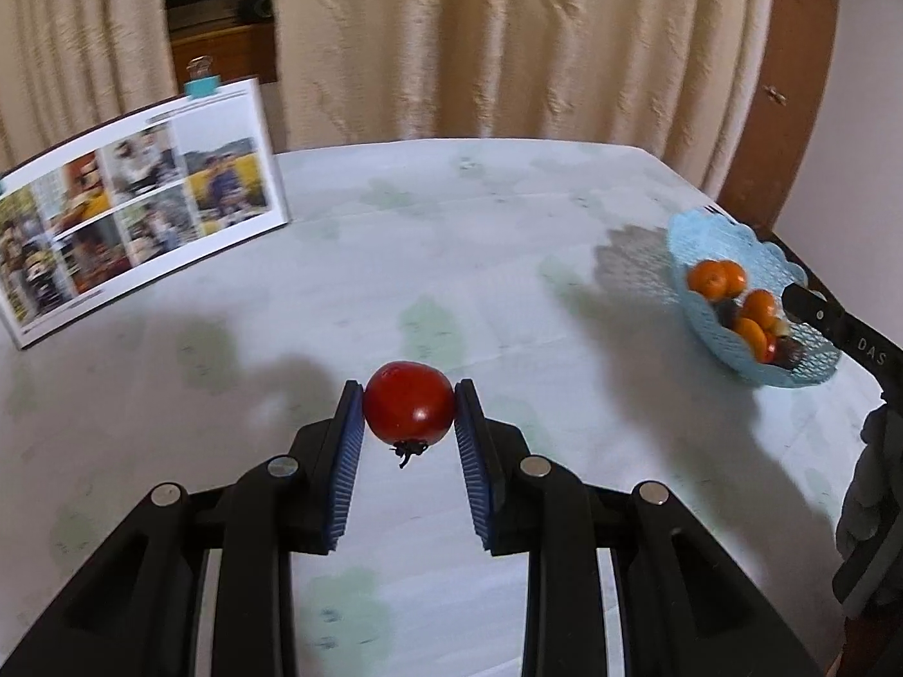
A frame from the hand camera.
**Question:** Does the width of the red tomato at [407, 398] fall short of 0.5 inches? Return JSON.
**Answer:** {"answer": false}

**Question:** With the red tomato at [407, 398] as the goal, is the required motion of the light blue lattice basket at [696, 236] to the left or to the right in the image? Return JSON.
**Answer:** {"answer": "left"}

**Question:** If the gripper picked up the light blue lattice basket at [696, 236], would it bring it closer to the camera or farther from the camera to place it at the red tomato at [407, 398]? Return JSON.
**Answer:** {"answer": "closer"}

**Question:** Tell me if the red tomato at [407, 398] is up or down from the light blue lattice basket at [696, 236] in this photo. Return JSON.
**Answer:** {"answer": "down"}

